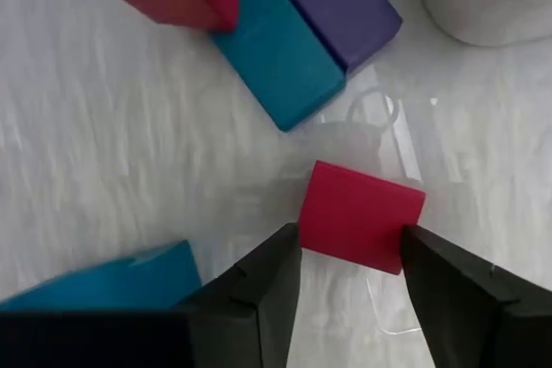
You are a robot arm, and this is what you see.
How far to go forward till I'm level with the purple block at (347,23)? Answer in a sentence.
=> Only counting the approach direction, the purple block at (347,23) is forward of the fingertip plane by 3.0 centimeters.
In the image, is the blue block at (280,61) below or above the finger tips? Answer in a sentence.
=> In the image, the blue block at (280,61) is above the finger tips.
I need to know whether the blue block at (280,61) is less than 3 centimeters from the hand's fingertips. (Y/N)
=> N.
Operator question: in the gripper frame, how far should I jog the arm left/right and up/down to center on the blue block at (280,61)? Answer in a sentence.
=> The alignment correction needed for the blue block at (280,61) in the gripper's frame is 2.2 centimeters left and 5.5 centimeters up.
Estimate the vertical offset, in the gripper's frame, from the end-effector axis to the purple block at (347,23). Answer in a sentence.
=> In the gripper's frame, the vertical correction needed to align with the purple block at (347,23) is 6.7 centimeters up.
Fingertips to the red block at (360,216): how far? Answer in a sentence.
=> The red block at (360,216) lies roughly 0.9 centimeters from the fingertips.
